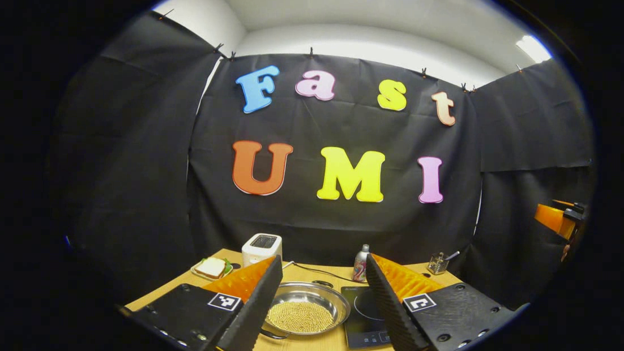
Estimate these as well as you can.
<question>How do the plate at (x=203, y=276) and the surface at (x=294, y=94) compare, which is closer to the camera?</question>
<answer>plate at (x=203, y=276)</answer>
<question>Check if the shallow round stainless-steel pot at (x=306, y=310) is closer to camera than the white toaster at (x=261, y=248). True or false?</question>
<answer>true</answer>
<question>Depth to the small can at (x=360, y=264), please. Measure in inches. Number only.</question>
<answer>22.5</answer>
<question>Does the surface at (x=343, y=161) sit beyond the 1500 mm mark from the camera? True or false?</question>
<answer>false</answer>
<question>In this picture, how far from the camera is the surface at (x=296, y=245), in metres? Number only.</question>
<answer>0.838</answer>
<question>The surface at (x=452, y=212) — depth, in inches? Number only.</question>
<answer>29.1</answer>
